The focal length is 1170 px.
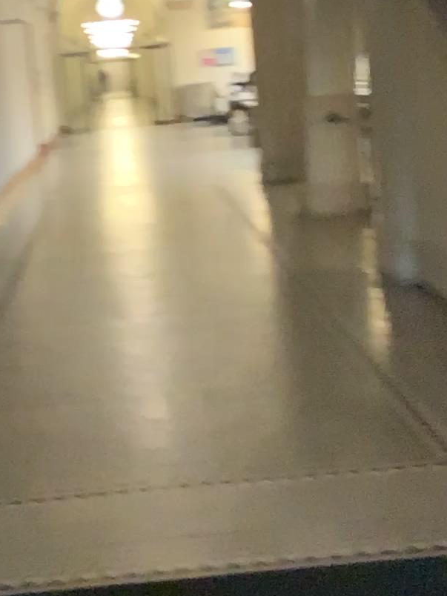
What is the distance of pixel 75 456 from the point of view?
4.82 meters

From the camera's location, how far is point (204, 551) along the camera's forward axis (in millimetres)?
3906

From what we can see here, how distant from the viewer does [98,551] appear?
3.95m

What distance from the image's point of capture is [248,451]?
15.6 ft
